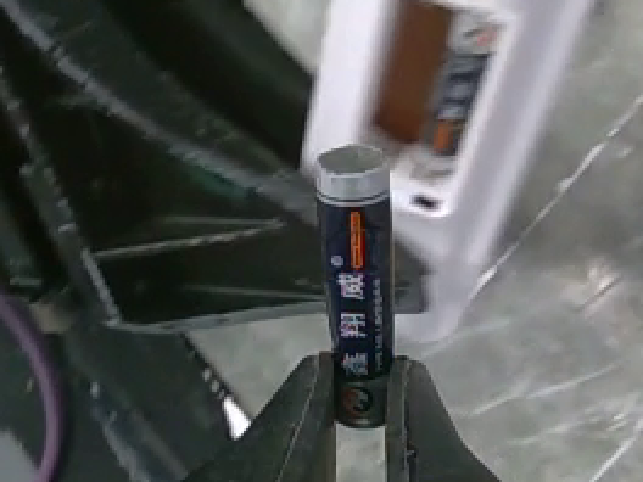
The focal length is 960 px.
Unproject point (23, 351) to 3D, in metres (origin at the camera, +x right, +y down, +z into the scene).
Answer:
(-0.151, 0.056, 0.498)

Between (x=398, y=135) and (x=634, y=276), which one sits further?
(x=634, y=276)

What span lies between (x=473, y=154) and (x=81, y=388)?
0.330 m

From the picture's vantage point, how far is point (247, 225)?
228 mm

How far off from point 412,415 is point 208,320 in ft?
0.441

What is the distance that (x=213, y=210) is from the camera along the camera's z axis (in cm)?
23.1

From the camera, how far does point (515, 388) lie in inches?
13.96

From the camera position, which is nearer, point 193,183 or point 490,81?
point 490,81

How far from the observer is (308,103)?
0.236 meters

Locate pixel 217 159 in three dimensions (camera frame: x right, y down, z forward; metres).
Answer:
(-0.022, -0.018, 0.214)

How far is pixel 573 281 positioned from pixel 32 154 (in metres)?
0.199

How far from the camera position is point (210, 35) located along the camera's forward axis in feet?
0.773

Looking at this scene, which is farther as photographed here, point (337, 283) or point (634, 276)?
point (634, 276)

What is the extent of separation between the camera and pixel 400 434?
10.8cm

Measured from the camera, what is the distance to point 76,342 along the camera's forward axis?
0.480m

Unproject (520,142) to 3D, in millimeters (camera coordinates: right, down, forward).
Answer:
(41, -21, 198)

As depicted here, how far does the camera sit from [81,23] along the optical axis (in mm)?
209

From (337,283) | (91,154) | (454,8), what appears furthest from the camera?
(91,154)

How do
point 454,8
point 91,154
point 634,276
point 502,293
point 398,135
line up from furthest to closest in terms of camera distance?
point 502,293 → point 634,276 → point 91,154 → point 398,135 → point 454,8

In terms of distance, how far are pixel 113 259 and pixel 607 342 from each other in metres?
0.184

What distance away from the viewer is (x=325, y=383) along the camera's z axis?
12.9 centimetres

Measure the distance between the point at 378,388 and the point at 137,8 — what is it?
0.139 m

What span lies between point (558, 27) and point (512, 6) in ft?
0.036
